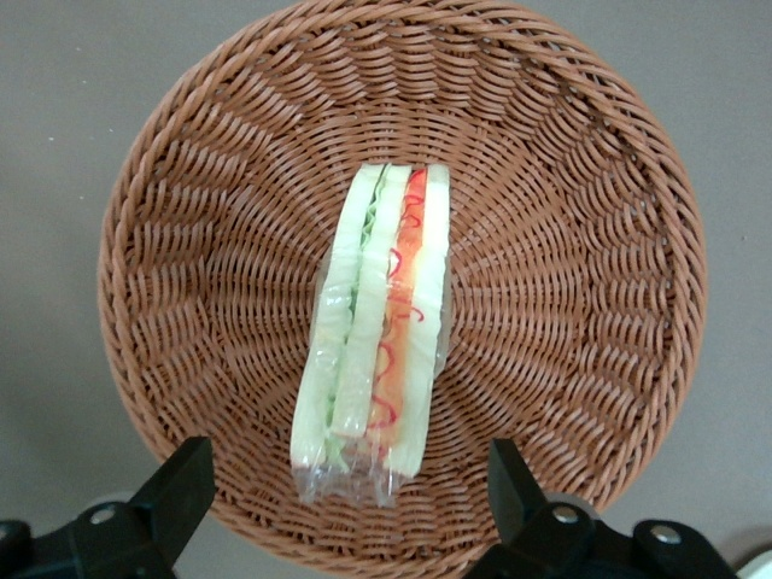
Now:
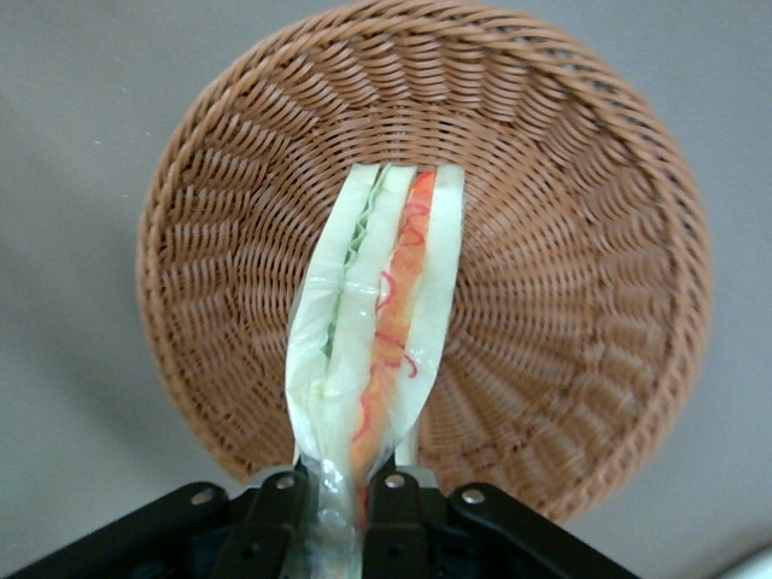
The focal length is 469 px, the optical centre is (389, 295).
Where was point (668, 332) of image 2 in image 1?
[666, 324]
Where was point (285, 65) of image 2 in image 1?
[273, 52]
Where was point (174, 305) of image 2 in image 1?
[139, 313]
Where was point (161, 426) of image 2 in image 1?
[114, 458]
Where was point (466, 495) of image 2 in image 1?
on the gripper
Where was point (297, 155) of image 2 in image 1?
[279, 152]
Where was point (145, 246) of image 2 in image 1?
[109, 245]
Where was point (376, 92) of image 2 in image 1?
[364, 88]
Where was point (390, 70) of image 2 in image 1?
[380, 64]
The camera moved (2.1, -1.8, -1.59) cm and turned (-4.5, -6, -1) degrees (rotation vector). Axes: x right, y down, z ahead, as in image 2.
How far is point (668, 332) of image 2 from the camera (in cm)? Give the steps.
Match in image 1: (666, 324)
Lens distortion: small
With the camera's turn undone = (666, 324) rotated by (4.5, 6, 1) degrees = (736, 293)
Shift in x = 736 - 668 = 68 px
Pixels from centre = 736 - 389 = 347 px
Depth = (focal length * move right - pixels from centre * move ahead) / shift = (469 * 2.1 - 347 * (-1.59)) / 68 = (984.9 - (-551.73)) / 68 = 1536.63 / 68 = 22.6 cm
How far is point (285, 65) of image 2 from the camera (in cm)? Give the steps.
Match in image 1: (273, 52)
Lens distortion: small
With the camera's turn undone = (273, 52) rotated by (4.5, 6, 1) degrees = (325, 7)
Shift in y = 7 - 65 = -58 px
Pixels from centre = 7 - 295 = -288 px
Depth = (focal length * move down - pixels from centre * move ahead) / shift = (469 * (-1.8) - (-288) * (-1.59)) / (-58) = (-844.2 - 457.92) / (-58) = -1302.12 / (-58) = 22.5 cm
